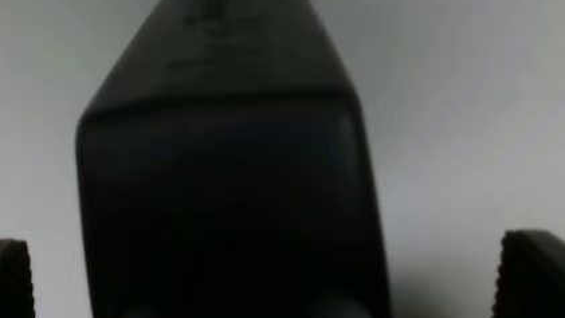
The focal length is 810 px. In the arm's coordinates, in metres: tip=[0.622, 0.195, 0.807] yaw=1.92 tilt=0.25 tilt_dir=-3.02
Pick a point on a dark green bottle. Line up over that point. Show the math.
Dark green bottle: at (228, 125)
Going straight down, the gripper lands at: (241, 144)
Offset right in the picture ≈ -0.007 m
Offset up in the picture ≈ 0.028 m
Picture right, in the arm's axes = (cos(yaw), sin(yaw)) = (cos(1.92), sin(1.92)) = (-0.342, 0.940)
Picture up, in the arm's axes = (-sin(yaw), cos(yaw)) = (-0.940, -0.342)
Move = offset right × picture right + offset up × picture up = -0.007 × (-0.342, 0.940) + 0.028 × (-0.940, -0.342) = (-0.024, -0.016) m
Goal = tip + move = (0.622, 0.195) + (-0.024, -0.016) = (0.598, 0.179) m
Distance to move = √((-0.024)² + (-0.016)²) = 0.029 m
Lined up to begin with (within 0.02 m)? 0.029 ≥ 0.02, so no
